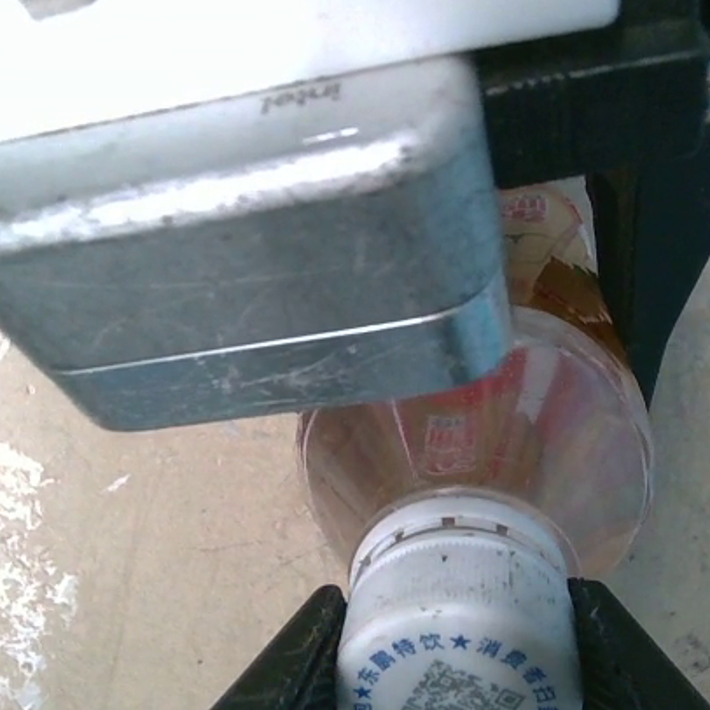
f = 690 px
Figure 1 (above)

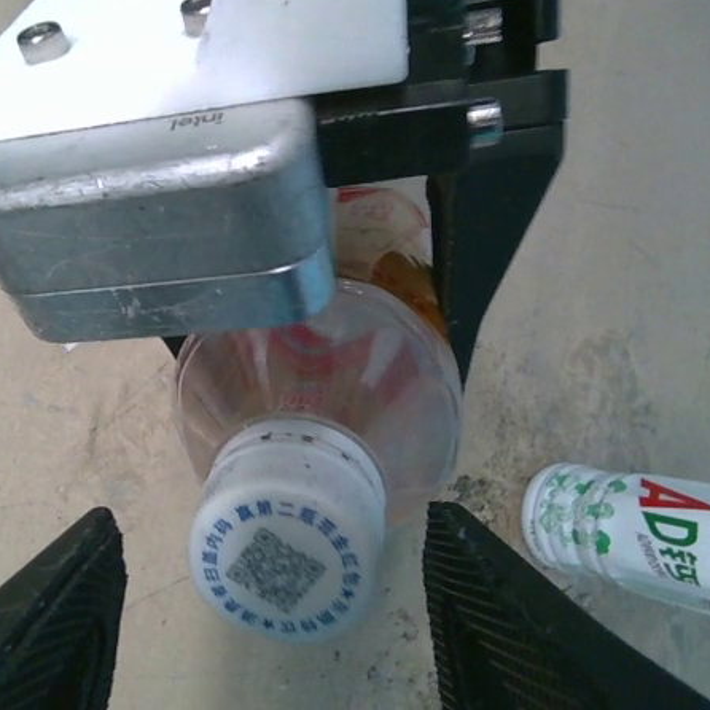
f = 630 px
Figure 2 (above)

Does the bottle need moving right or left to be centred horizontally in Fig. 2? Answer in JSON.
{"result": "left"}
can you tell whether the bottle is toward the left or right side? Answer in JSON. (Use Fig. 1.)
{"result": "right"}
